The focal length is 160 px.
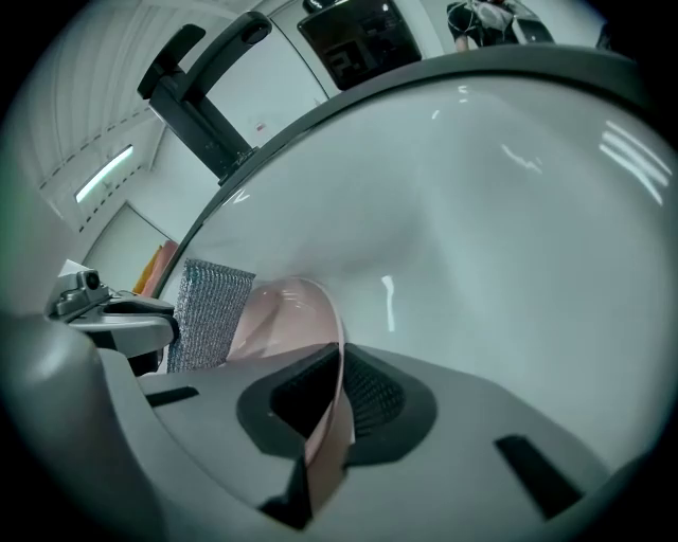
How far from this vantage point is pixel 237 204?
14.6cm

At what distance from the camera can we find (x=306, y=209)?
0.13m

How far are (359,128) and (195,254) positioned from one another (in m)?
0.31

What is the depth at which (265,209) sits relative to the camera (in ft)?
0.46

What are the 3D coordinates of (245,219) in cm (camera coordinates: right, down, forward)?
(-10.3, -5.3, 15.5)

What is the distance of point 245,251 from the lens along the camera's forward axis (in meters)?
0.18

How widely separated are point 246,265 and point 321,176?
0.16 meters

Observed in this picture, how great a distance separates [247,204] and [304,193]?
2.69 inches

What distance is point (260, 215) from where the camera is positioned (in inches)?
5.79

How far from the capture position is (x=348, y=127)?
86 millimetres

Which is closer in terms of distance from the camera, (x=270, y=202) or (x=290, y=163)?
(x=290, y=163)

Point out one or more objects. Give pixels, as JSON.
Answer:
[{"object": "scrubber", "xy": [208, 313]}]

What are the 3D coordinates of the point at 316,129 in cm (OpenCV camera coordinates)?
(-1.7, -9.7, 9.1)

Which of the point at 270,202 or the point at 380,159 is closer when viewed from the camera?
the point at 380,159

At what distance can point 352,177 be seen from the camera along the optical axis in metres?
0.10

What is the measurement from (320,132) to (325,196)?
0.154 ft

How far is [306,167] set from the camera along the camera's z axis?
109 millimetres

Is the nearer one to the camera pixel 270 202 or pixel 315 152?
pixel 315 152
